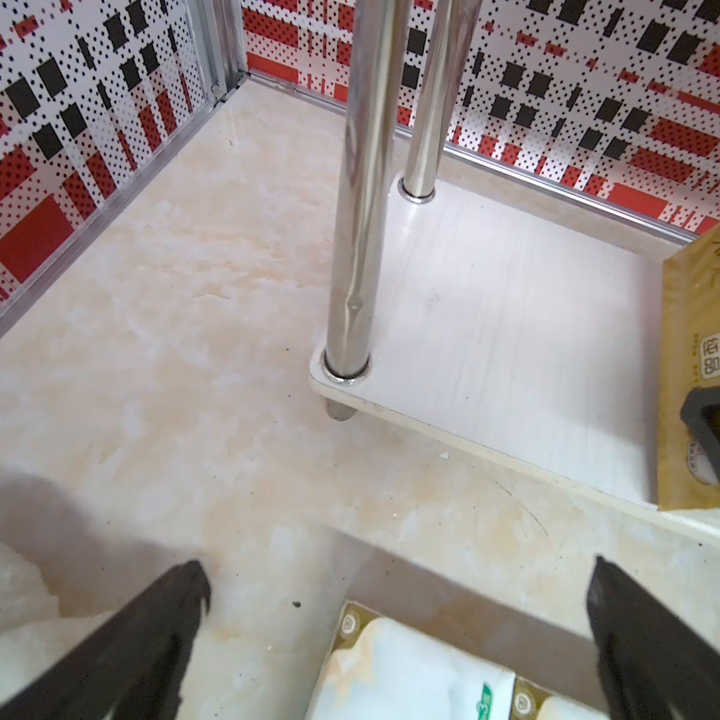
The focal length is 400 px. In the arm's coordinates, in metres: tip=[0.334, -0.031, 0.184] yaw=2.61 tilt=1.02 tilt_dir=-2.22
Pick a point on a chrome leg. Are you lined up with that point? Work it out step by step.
Chrome leg: pixel (366, 83)
Where the gripper would land, going straight down: (339, 602)
Offset right in the image ≈ -0.015 m (measured parallel to the ground, though from here the point appears right of the landing spot)
Offset up in the image ≈ 0.104 m
Image right, in the arm's axes = (cos(yaw), sin(yaw)) = (cos(2.61), sin(2.61)) = (-0.862, 0.507)
Image up, in the arm's axes = (-sin(yaw), cos(yaw)) = (-0.507, -0.862)
Move = offset right × image right + offset up × image up = -0.015 × (-0.862, 0.507) + 0.104 × (-0.507, -0.862) = (-0.040, -0.097) m
Goal = tip + move = (0.334, -0.031) + (-0.040, -0.097) = (0.294, -0.128) m
Length of the move = √((-0.040)² + (-0.097)²) = 0.105 m
Lined up (within 0.02 m)? 0.105 ≥ 0.02, so no
